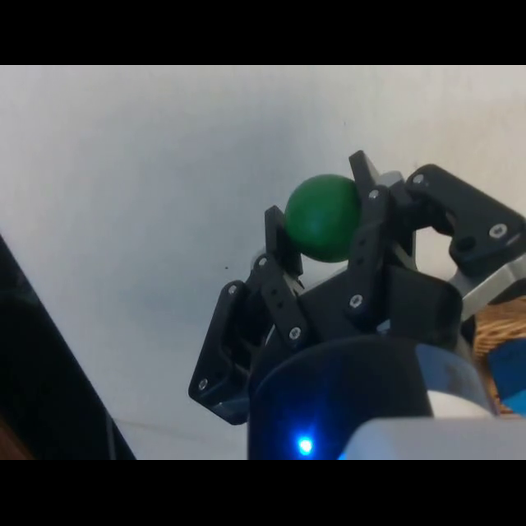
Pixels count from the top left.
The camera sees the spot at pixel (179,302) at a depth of 45.0cm.
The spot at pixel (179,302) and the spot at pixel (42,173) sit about 15.4cm from each other.
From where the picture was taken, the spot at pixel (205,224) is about 38.9cm away.
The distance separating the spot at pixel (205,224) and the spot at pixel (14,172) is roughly 14.7cm.
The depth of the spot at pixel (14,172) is 37.7cm.
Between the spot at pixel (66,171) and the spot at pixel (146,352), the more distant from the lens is the spot at pixel (146,352).
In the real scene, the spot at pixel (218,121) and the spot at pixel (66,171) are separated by 12.5cm, point to point.
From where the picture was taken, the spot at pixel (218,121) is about 33.2cm away.
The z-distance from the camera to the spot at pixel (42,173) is 37.5cm.
